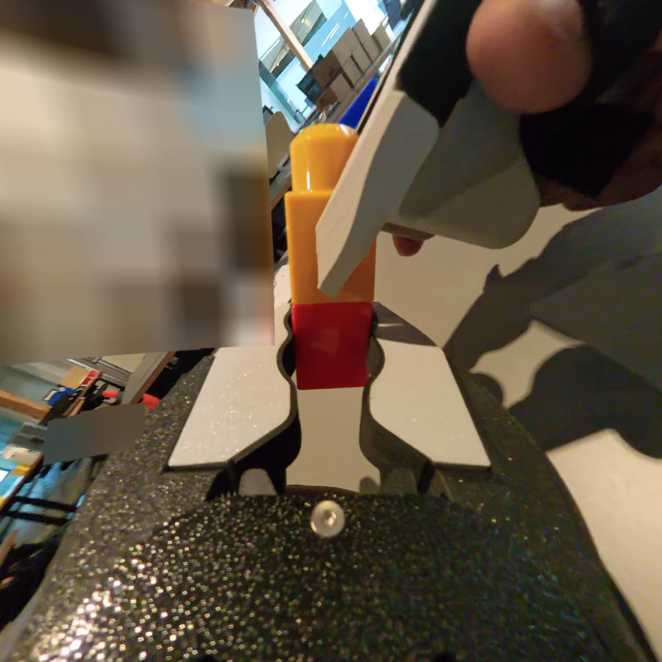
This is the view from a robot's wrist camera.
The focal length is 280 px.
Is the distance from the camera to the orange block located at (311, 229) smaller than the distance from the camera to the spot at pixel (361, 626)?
no
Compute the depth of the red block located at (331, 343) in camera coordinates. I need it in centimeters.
11.2 cm
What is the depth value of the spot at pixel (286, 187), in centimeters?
168.5 cm
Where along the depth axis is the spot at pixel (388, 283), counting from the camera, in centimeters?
27.9 cm
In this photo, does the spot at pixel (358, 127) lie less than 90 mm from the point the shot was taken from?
no
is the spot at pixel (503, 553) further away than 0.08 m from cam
no
